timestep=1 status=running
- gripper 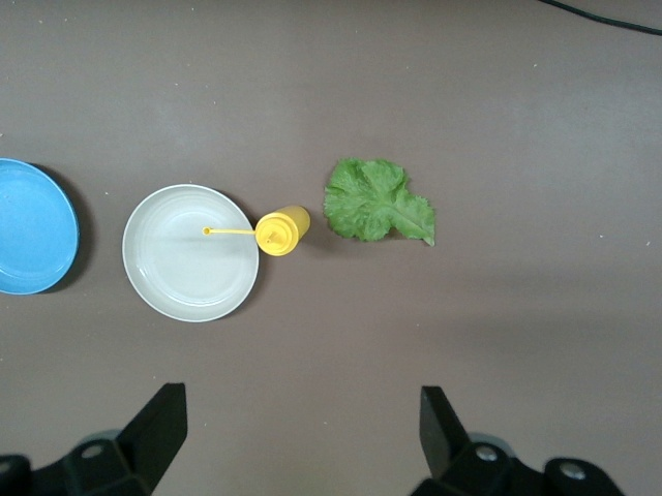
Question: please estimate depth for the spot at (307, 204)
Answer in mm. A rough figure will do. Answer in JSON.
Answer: {"answer_mm": 569}

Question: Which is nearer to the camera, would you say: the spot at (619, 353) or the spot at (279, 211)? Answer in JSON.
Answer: {"answer": "spot at (279, 211)"}

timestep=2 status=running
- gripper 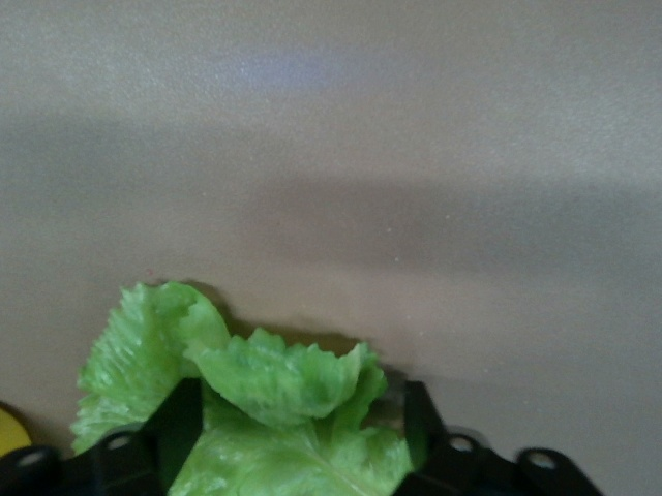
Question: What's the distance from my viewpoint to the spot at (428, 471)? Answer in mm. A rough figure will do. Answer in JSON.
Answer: {"answer_mm": 94}

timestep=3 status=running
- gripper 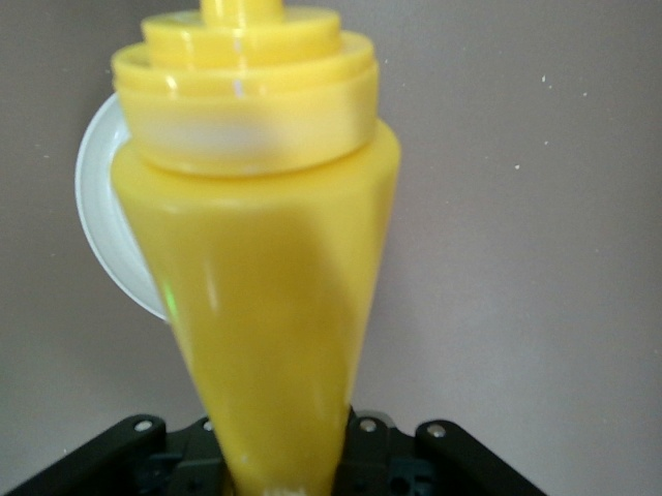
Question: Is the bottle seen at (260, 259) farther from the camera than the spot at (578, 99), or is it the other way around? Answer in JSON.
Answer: {"answer": "spot at (578, 99)"}

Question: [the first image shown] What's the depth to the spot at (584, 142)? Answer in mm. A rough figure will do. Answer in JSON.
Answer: {"answer_mm": 534}

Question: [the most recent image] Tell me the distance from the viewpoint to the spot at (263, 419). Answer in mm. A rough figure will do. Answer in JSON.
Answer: {"answer_mm": 97}

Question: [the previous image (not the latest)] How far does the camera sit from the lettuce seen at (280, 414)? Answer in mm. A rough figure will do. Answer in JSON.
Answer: {"answer_mm": 132}

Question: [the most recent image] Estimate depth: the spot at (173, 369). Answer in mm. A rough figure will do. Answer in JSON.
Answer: {"answer_mm": 364}

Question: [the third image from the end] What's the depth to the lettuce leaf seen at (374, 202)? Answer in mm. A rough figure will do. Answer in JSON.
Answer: {"answer_mm": 548}

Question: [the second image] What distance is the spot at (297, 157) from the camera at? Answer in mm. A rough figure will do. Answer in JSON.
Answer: {"answer_mm": 133}

